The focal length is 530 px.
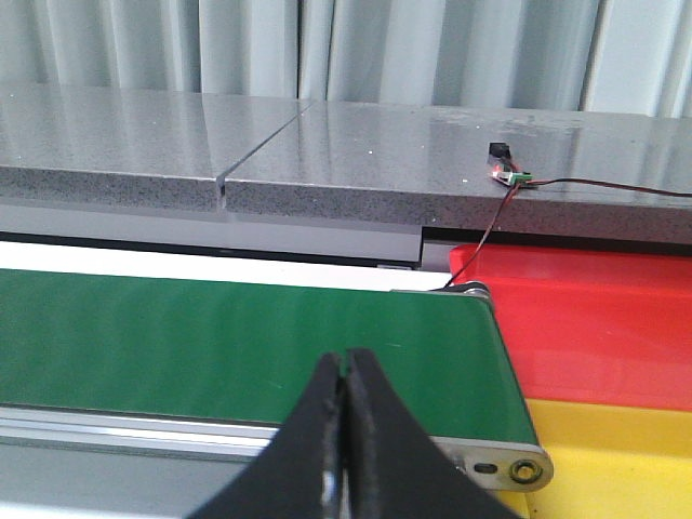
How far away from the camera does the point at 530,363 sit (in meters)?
0.446

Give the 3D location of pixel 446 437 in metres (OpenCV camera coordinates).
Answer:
(0.053, 0.096, 0.271)

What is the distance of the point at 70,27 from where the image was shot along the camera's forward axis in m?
1.201

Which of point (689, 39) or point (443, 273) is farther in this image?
point (689, 39)

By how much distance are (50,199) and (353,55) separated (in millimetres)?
729

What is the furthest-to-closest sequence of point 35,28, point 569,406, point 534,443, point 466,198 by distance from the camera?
point 35,28 → point 466,198 → point 569,406 → point 534,443

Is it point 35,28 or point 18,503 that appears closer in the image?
point 18,503

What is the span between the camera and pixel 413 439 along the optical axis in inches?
3.09

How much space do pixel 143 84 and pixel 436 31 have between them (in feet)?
2.174

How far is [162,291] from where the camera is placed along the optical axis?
40.1 cm

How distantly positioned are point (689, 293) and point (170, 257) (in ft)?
1.864

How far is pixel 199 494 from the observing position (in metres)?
0.326

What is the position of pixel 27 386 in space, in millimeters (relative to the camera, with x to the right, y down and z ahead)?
(-176, 78, 300)

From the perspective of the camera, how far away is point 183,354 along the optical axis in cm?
33.0

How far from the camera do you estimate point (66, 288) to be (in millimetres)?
402

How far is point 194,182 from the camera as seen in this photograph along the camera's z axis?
58.3 cm

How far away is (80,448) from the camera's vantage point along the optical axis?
29.2 cm

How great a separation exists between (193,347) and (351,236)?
30.0cm

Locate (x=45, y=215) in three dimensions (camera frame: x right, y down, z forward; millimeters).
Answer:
(-353, -37, 639)

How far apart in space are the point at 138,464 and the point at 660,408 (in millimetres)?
327

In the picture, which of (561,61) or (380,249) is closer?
(380,249)

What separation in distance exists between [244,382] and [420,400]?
10.0 centimetres

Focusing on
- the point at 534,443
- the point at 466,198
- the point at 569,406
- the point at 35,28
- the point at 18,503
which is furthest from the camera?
the point at 35,28
